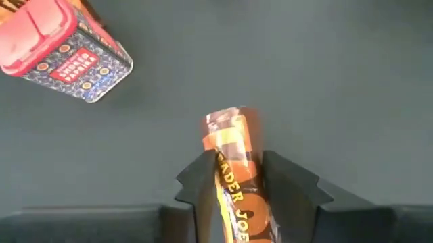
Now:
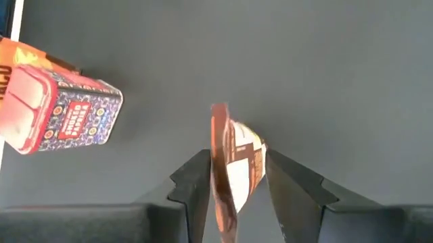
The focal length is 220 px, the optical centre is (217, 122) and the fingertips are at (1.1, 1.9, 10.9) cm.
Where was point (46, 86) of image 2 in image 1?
[66, 19]
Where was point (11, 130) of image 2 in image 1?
[6, 44]
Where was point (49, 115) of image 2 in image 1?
[54, 48]
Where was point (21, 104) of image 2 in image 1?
[32, 24]
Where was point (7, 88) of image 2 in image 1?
[25, 4]
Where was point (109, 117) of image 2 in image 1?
[109, 80]
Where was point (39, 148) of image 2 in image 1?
[25, 75]
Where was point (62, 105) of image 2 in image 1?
[71, 46]
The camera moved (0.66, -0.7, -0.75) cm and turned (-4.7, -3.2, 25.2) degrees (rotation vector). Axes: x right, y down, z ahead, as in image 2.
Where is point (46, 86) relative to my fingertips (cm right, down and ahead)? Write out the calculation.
In image 1: (66, 19)
Lens distortion: small
Corrected for the turn = (66, 19) rotated by (4.7, 3.2, -25.2) degrees = (47, 74)
Parallax in y = 74 - 86 = -12 px
Pixels from centre = 74 - 122 = -48 px
Depth = (focal length × move down - pixels from centre × move ahead) / parallax = (220 × (-0.7) - (-48) × (-0.75)) / (-12) = (-154 - 36) / (-12) = -190 / (-12) = 15.8 cm
Right of the camera ≈ -12.5 cm
Down from the camera ≈ -2.6 cm
From the fingertips = (right, down, depth) - fingertips = (-12.5, -2.6, 15.8) - (1.1, 1.9, 10.9) = (-13.6, -4.5, 4.9) cm
Between the fingers? no
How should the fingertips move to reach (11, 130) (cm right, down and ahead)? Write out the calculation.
In image 1: (6, 44)
Lens distortion: small
Corrected for the turn = (6, 44) rotated by (4.7, 3.2, -25.2) degrees = (9, 121)
Parallax in y = 121 - 130 = -9 px, too small to triangulate
Depth ≈ 17.3 cm
Right of the camera ≈ -16.5 cm
Down from the camera ≈ 0.7 cm
From the fingertips = (right, down, depth) - fingertips = (-16.5, 0.7, 17.3) - (1.1, 1.9, 10.9) = (-17.6, -1.2, 6.4) cm
Between the fingers? no
